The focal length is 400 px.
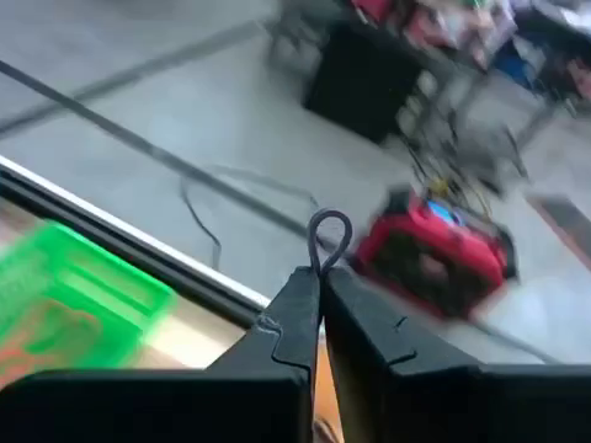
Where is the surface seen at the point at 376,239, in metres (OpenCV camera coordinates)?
(0.304, 0.066, 1.522)

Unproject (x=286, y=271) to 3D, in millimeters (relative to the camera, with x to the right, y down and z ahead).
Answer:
(-36, 190, 1538)

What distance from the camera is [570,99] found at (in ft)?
8.44

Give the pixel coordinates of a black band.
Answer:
(328, 234)

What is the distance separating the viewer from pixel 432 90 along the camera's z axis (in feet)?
8.09

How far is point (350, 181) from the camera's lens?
214.3 centimetres

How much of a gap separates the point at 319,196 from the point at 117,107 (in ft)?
3.52

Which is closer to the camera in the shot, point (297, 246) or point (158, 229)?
point (158, 229)

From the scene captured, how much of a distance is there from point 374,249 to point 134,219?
90.6cm

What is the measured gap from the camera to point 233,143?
6.654 feet

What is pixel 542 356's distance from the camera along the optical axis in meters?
1.70

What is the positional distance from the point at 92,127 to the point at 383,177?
1.50 metres

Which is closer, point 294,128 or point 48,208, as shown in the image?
point 48,208

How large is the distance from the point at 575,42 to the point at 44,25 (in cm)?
302.4

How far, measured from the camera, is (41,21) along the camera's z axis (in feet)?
7.35

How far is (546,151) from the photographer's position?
339.8 centimetres

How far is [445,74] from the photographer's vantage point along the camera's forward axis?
2.35 meters

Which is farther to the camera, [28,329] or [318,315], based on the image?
[28,329]
